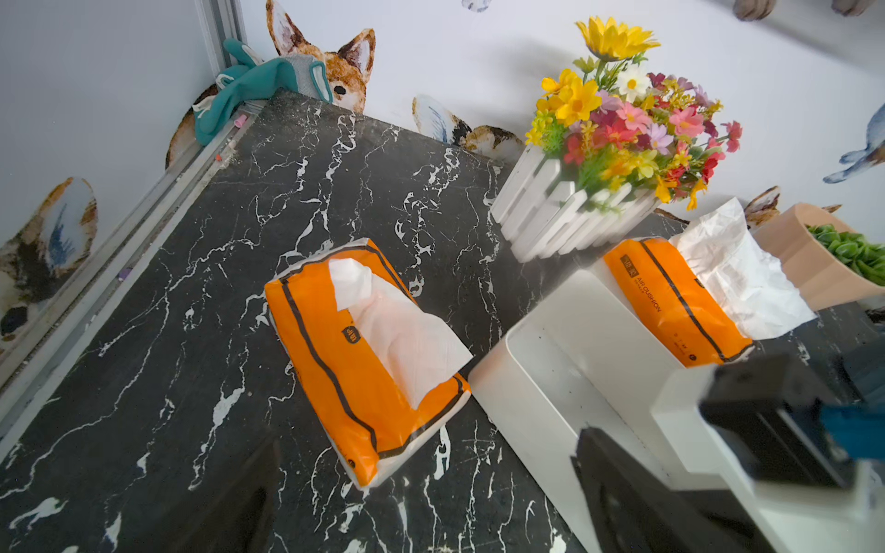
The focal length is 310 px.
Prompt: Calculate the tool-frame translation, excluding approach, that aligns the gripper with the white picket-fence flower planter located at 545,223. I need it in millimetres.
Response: Move 128 millimetres to the right and 26 millimetres down.

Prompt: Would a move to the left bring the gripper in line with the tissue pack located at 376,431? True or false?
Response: True

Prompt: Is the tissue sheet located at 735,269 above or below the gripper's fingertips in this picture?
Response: The tissue sheet located at 735,269 appears above the gripper's fingertips in the picture.

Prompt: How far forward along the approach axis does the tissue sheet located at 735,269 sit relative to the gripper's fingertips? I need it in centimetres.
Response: 23.0 centimetres.

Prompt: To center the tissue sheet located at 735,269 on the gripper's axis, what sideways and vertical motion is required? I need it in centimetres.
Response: Aligning the claw with the tissue sheet located at 735,269 in the gripper's own frame takes 32.3 centimetres to the right and 6.0 centimetres down.

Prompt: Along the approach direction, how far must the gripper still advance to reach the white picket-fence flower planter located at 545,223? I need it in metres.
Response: 0.273 metres or so.

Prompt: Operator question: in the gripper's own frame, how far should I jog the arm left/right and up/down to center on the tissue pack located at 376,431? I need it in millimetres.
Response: To center the tissue pack located at 376,431 on the tool axis, the gripper moves 39 millimetres to the left and 100 millimetres down.

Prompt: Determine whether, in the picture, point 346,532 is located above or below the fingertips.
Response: Point 346,532 appears below the fingertips in the picture.

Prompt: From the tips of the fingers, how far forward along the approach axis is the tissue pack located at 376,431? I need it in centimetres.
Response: The tissue pack located at 376,431 is 8.0 centimetres ahead.

